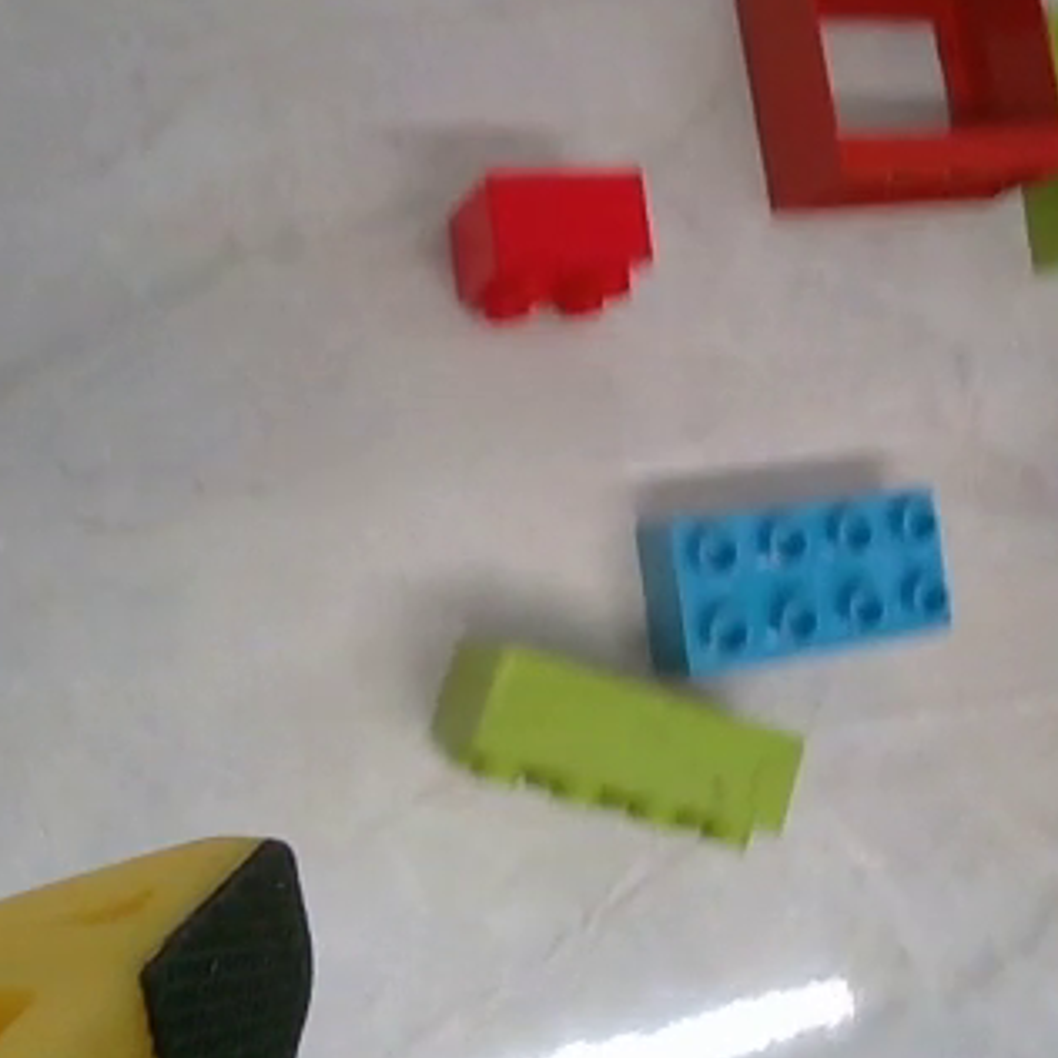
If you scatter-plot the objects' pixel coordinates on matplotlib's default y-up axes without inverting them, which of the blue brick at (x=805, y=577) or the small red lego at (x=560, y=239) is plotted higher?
the blue brick
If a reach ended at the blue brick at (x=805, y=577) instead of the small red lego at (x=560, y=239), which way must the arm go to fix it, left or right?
left
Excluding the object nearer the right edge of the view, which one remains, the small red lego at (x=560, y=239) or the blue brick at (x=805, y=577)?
the small red lego
